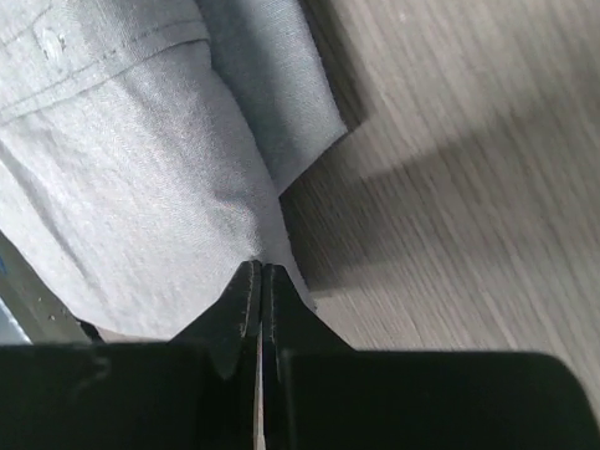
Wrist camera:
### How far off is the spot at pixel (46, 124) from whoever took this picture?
18.0 cm.

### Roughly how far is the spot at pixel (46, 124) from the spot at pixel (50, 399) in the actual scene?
17.6 cm.

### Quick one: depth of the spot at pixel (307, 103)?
15.3 cm.

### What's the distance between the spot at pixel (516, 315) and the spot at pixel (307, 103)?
9.7 cm.

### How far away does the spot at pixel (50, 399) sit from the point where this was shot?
3.2 cm.

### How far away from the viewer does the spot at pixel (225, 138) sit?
14.9 cm.

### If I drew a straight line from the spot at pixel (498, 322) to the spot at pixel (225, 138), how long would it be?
11.0 cm.

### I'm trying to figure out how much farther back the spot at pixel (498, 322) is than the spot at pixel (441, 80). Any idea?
2.9 cm.

